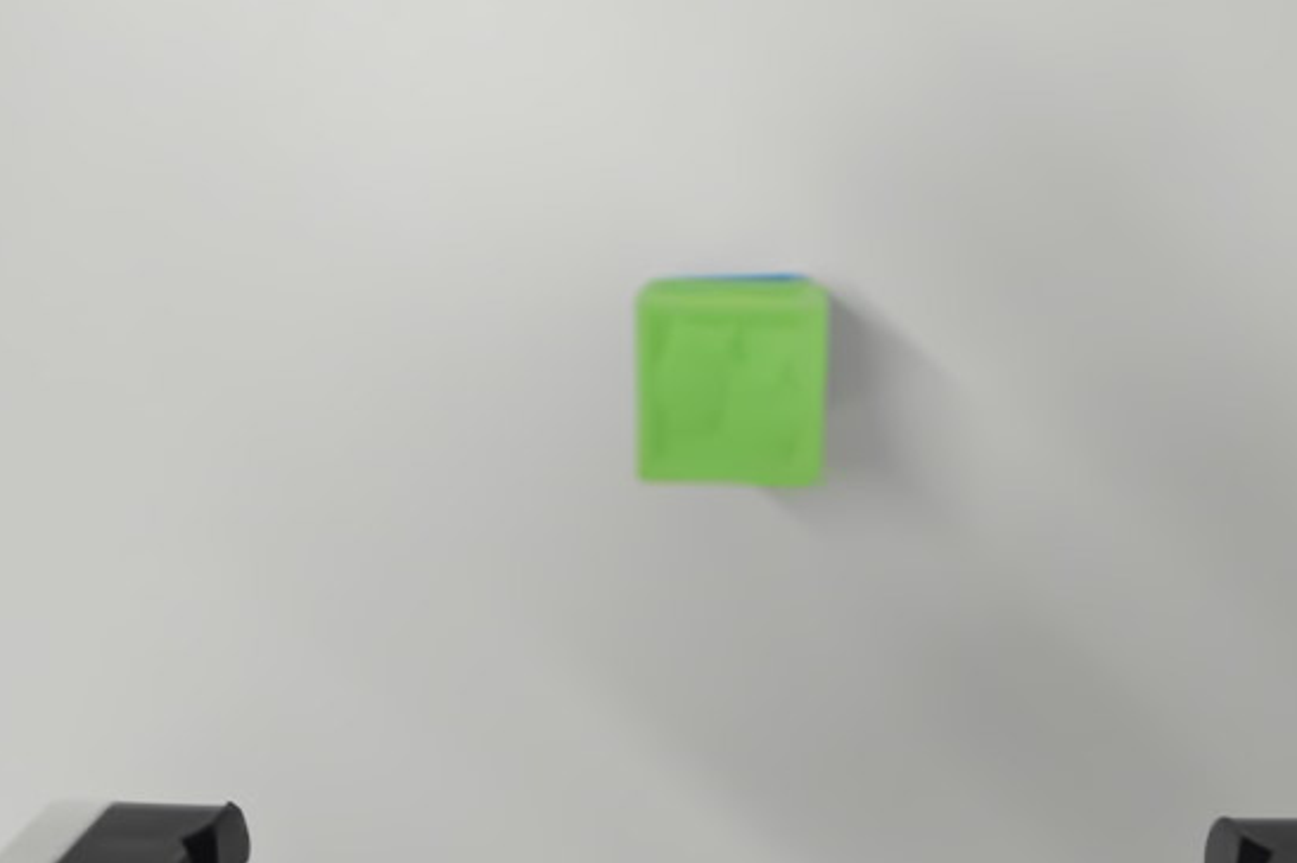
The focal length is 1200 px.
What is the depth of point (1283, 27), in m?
0.41
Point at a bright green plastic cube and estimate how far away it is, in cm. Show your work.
Pixel: (729, 347)
Edge pixels: (639, 381), (826, 381)
Span in pixels = 826 - 639 = 187 px
Actual span ≈ 5.3 cm
Distance from the camera = focal length · actual span / span in pixels = 1200 · 5.3 / 187 = 34.0 cm
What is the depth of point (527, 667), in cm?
47.7
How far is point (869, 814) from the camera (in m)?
0.50
